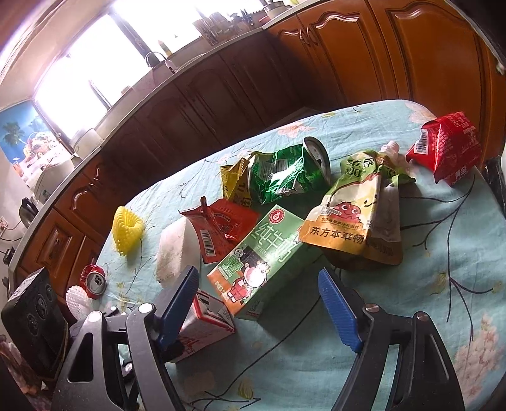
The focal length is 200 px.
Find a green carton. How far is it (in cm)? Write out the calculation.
Pixel: (262, 262)
Endpoints: (225, 302), (300, 228)
Size in pixels = sqrt((300 - 225)^2 + (302 - 228)^2) = 105 px
Real size ≈ 7.6 cm
Depth = focal length * real size / size in pixels = 200 * 7.6 / 105 = 14.5 cm
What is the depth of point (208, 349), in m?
0.142
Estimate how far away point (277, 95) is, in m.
1.203
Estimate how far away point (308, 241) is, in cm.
12.5
